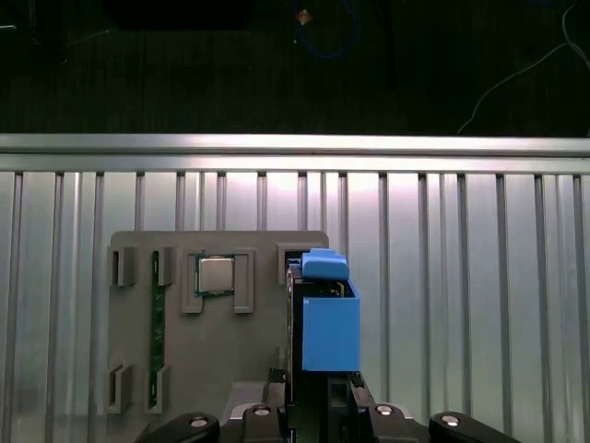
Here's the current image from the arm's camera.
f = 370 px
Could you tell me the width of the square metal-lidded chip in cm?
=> 3.1
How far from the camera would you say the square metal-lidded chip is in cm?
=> 33.3
